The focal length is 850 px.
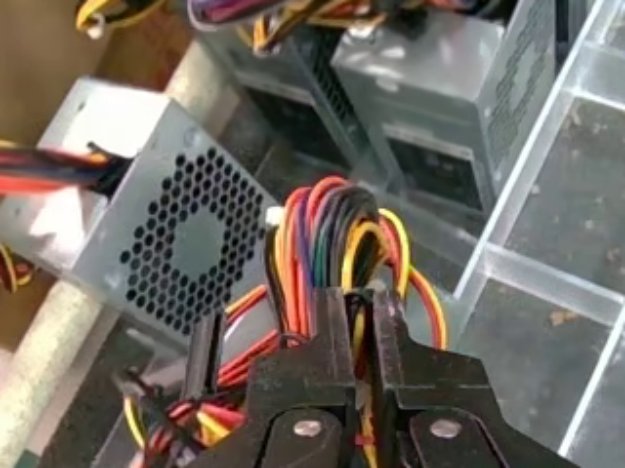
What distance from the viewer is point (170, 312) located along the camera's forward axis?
38.6cm

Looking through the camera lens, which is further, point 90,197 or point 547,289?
point 547,289

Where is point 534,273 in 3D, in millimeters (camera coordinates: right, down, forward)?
(118, 22, 458)

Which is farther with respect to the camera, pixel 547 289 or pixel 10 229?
pixel 547 289

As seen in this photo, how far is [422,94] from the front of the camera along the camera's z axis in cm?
35.1

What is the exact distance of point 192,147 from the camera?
1.227 feet

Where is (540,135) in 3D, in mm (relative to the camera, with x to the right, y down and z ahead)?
(117, -50, 447)

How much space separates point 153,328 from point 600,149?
10.39 inches

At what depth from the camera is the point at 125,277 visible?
36.0cm

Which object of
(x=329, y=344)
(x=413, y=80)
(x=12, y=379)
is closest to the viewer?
(x=329, y=344)

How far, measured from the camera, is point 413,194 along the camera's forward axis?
47.5 cm

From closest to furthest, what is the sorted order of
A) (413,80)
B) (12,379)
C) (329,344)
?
(329,344)
(413,80)
(12,379)

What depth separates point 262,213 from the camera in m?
0.43

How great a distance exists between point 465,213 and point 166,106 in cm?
19.0

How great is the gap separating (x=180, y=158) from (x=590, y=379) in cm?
23.4

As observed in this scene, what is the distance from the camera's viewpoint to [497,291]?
0.46 m

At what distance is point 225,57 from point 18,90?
118mm

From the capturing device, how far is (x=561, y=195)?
0.47m

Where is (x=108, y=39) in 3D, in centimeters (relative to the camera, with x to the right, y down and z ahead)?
(-11.9, -11.2, 50.6)

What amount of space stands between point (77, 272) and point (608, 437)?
270 millimetres

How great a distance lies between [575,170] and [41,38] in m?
0.30

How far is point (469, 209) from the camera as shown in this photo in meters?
0.46
